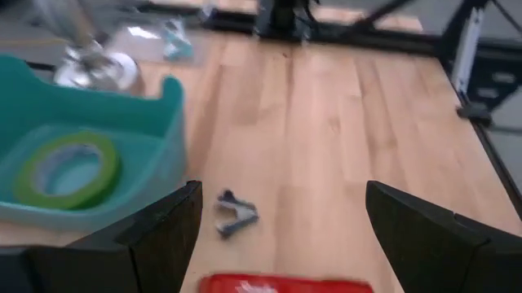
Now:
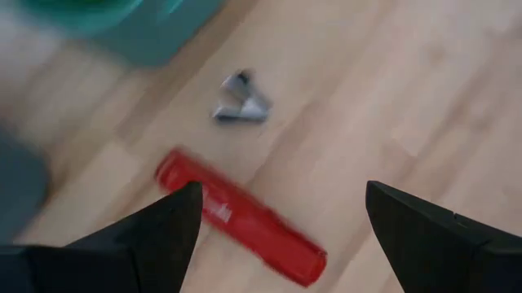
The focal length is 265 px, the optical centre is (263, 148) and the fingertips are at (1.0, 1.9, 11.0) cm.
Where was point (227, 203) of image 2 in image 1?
[270, 283]
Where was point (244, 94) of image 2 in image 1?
[233, 204]
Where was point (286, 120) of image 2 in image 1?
[272, 210]
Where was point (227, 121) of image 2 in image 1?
[231, 231]
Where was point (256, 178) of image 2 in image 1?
[277, 265]
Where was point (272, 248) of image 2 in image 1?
out of view
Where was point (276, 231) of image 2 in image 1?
[329, 286]
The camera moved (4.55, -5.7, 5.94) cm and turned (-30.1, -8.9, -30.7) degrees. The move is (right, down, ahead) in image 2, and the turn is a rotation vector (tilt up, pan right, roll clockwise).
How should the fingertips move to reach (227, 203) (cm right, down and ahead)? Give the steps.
Match in image 1: (270, 283)
Lens distortion: small
Corrected for the turn = (270, 283) rotated by (30.1, 8.9, 30.7) degrees = (280, 136)
Parallax in y = 136 - 203 = -67 px
Pixels from centre = 136 - 148 = -12 px
Depth = (focal length * move down - pixels from centre * move ahead) / parallax = (265 * (-5.7) - (-12) * 5.94) / (-67) = (-1510.5 - (-71.28)) / (-67) = -1439.22 / (-67) = 21.5 cm
Right of the camera = (x - centre x) * depth / focal length = (227 - 263) * 21.5 / 265 = -2.9 cm
Down from the camera = (y - centre y) * depth / focal length = (203 - 148) * 21.5 / 265 = 4.5 cm
Offset = (right, down, depth) - fingertips = (-2.9, 4.5, 21.5) - (1.0, 1.9, 11.0) = (-3.9, 2.6, 10.5) cm
Between the fingers? no
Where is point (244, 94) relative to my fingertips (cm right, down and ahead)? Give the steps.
Match in image 1: (233, 204)
Lens distortion: small
Corrected for the turn = (233, 204) rotated by (30.1, 8.9, 30.7) degrees = (286, 55)
Parallax in x = 286 - 244 = 42 px
Pixels from centre = 286 - 263 = 23 px
Depth = (focal length * move right - pixels from centre * move ahead) / parallax = (265 * 4.55 - 23 * 5.94) / 42 = (1205.75 - 136.62) / 42 = 1069.13 / 42 = 25.5 cm
Right of the camera = (x - centre x) * depth / focal length = (244 - 263) * 25.5 / 265 = -1.8 cm
Down from the camera = (y - centre y) * depth / focal length = (94 - 148) * 25.5 / 265 = -5.2 cm
Offset = (right, down, depth) - fingertips = (-1.8, -5.2, 25.5) - (1.0, 1.9, 11.0) = (-2.8, -7.1, 14.5) cm
Between the fingers? no
